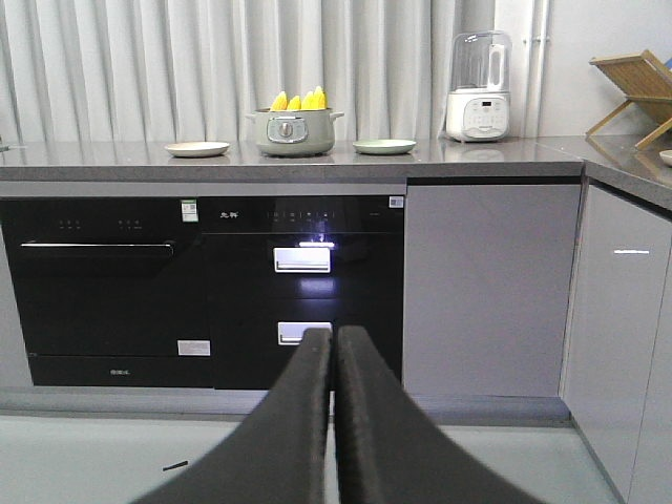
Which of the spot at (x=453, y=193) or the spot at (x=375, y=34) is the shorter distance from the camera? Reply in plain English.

Comparing the spot at (x=453, y=193) with the spot at (x=375, y=34), the nearer to the camera is the spot at (x=453, y=193).

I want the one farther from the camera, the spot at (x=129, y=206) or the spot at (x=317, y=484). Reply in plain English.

In terms of distance to the camera, between the spot at (x=129, y=206) and the spot at (x=317, y=484) the larger belongs to the spot at (x=129, y=206).

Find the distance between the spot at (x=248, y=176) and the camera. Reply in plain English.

The distance from the camera to the spot at (x=248, y=176) comes out to 4.8 ft.

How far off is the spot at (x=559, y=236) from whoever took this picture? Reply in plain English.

In this image, the depth of the spot at (x=559, y=236) is roughly 4.7 ft.

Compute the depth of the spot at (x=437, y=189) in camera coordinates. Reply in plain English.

Relative to the camera, the spot at (x=437, y=189) sits at a depth of 4.6 ft.

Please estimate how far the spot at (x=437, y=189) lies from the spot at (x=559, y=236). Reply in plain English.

As the crow flies, the spot at (x=437, y=189) to the spot at (x=559, y=236) is 1.2 ft.

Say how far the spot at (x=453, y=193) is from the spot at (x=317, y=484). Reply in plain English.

The vector from the spot at (x=453, y=193) to the spot at (x=317, y=484) has a length of 4.6 ft.

